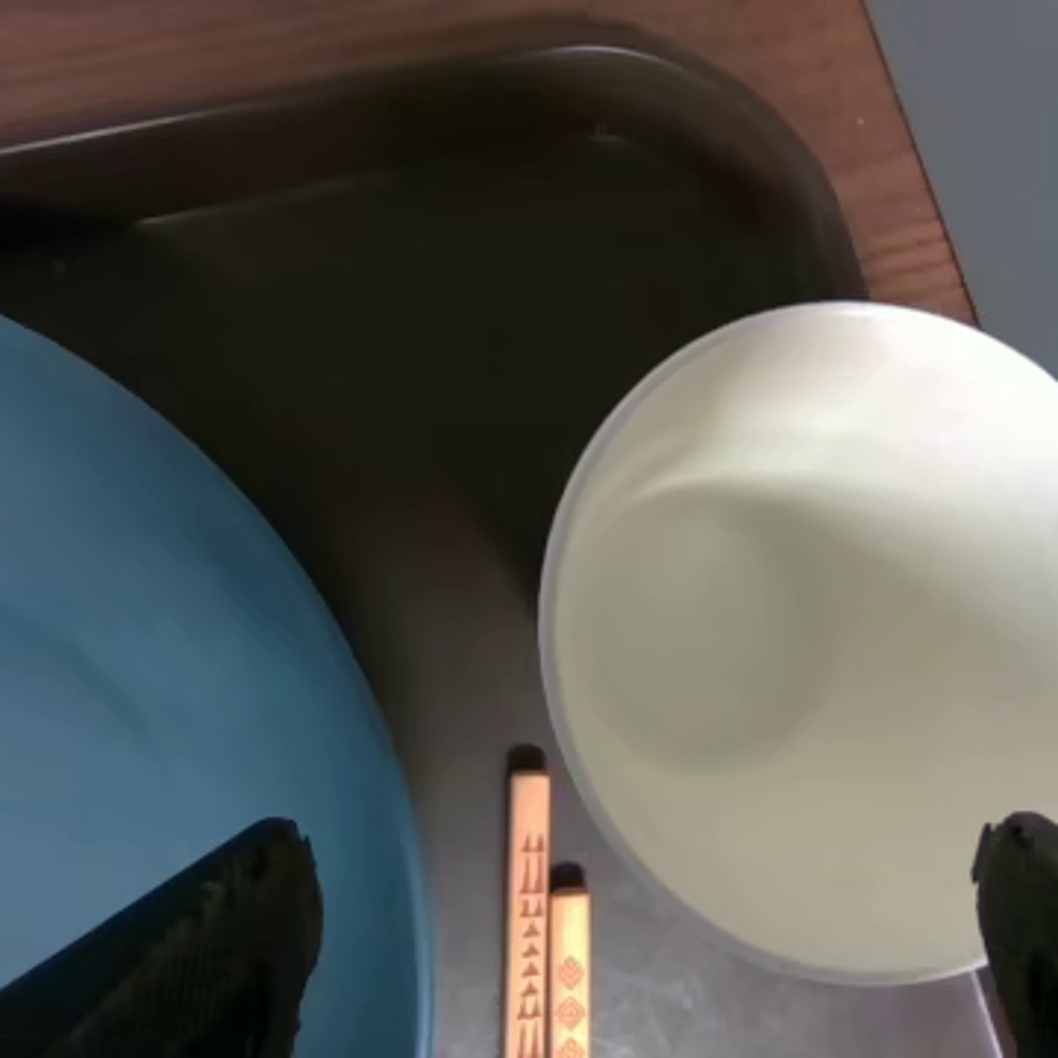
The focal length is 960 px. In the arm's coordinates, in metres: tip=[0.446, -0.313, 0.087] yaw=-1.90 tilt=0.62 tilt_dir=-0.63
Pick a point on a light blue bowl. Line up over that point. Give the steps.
Light blue bowl: at (30, 686)
Going straight down, the gripper lands at: (624, 859)
Gap right in the picture ≈ -0.088 m
Gap up in the picture ≈ 0.014 m
Picture right, in the arm's axes = (cos(yaw), sin(yaw)) = (cos(-1.90), sin(-1.90)) = (-0.323, -0.946)
Picture up, in the arm's axes = (-sin(yaw), cos(yaw)) = (0.946, -0.323)
Move = gap right × picture right + gap up × picture up = -0.088 × (-0.323, -0.946) + 0.014 × (0.946, -0.323) = (0.042, 0.079) m
New position = tip + move = (0.446, -0.313) + (0.042, 0.079) = (0.488, -0.234) m
Distance to move = √(0.042² + 0.079²) = 0.089 m
Lined up before the move (within 0.02 m)? 0.089 ≥ 0.02, so no
